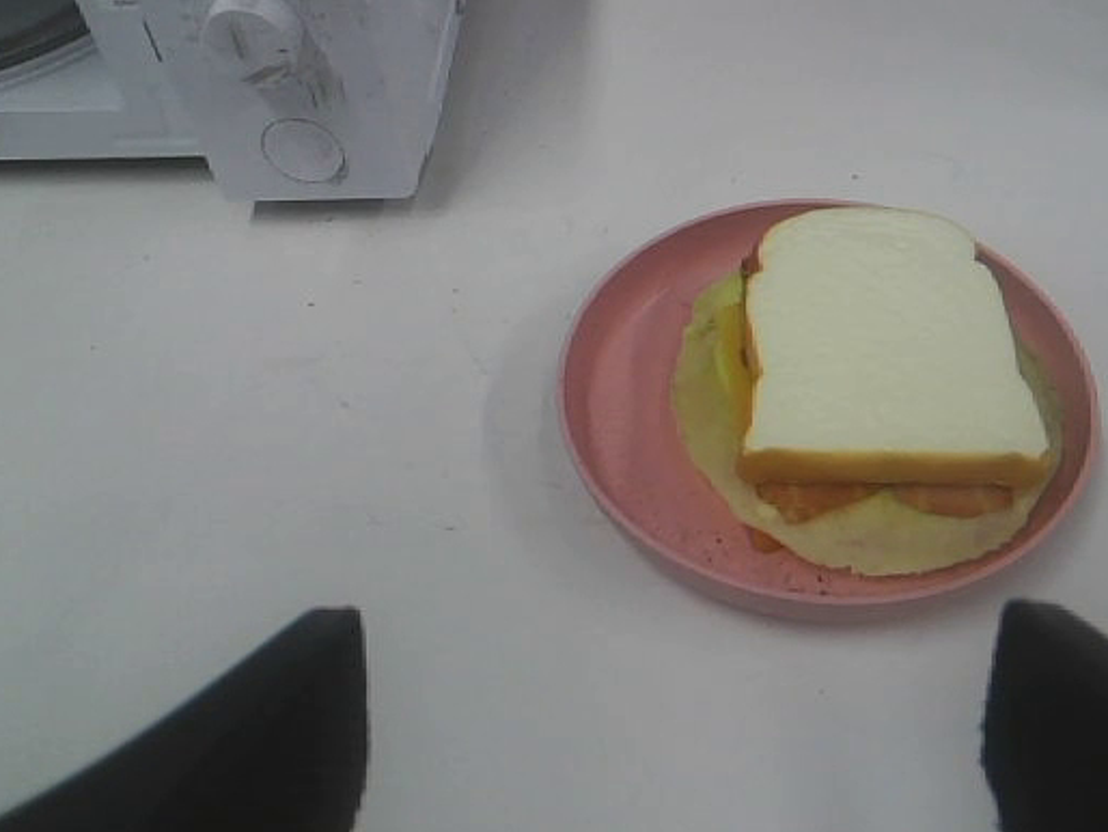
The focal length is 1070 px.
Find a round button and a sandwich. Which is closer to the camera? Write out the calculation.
Round button: pixel (305, 151), depth ~ 49.7 cm
Sandwich: pixel (865, 412), depth ~ 38.5 cm
Comparison: 38.5 < 49.7
Answer: sandwich
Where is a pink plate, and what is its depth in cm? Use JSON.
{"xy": [626, 449], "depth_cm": 43.8}
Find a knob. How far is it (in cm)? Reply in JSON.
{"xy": [253, 33], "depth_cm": 43.2}
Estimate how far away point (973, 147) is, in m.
0.57
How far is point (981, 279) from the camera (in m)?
0.43
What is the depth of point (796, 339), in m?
0.41
